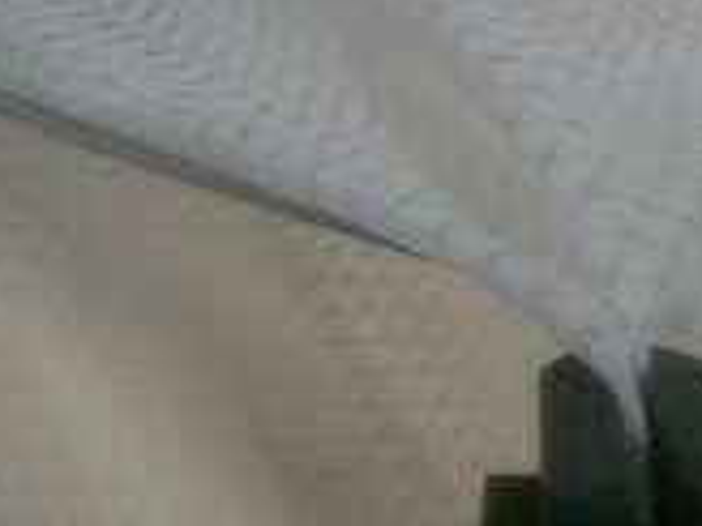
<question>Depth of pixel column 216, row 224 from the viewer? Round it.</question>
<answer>19 centimetres from the camera.</answer>
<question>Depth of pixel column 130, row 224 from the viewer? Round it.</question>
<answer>19 centimetres from the camera.</answer>
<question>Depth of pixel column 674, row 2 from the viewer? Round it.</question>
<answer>22 centimetres from the camera.</answer>
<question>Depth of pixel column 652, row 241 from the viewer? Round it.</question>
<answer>18 centimetres from the camera.</answer>
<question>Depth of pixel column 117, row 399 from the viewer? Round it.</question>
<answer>18 centimetres from the camera.</answer>
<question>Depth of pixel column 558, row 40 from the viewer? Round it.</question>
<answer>21 centimetres from the camera.</answer>
